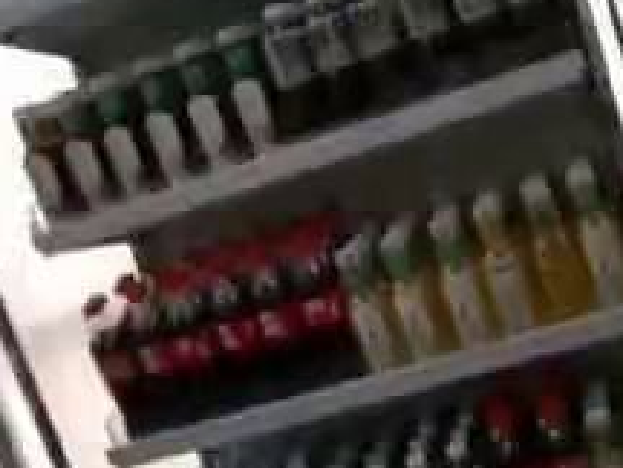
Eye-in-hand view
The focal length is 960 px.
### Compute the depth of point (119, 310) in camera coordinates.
1.59 m

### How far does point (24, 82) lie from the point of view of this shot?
2.24 m

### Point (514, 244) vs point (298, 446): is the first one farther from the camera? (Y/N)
N

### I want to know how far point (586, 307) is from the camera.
1.34 m

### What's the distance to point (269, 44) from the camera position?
1.47 m

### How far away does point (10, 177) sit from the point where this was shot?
2.29 m

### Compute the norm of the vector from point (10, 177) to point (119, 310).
0.83 m

